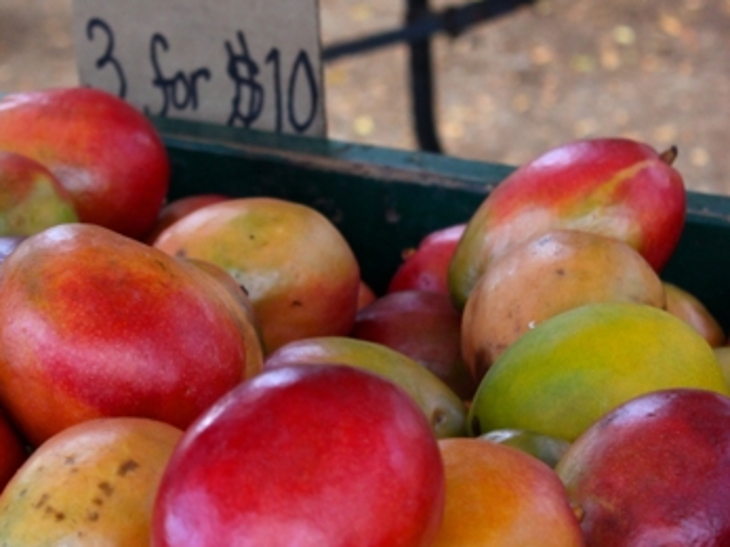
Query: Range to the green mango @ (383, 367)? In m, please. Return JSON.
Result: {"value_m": 0.90}
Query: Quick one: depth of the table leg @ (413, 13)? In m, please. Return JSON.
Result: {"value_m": 1.89}
